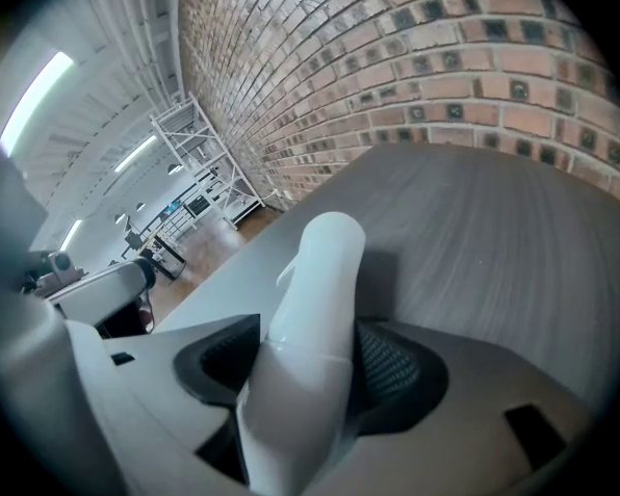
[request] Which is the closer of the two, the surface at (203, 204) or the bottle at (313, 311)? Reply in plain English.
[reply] Pretty sure it's the bottle at (313, 311).
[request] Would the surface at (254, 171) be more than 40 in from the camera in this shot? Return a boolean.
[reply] true
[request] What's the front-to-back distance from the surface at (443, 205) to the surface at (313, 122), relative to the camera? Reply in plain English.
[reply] Estimated 15.9 in.
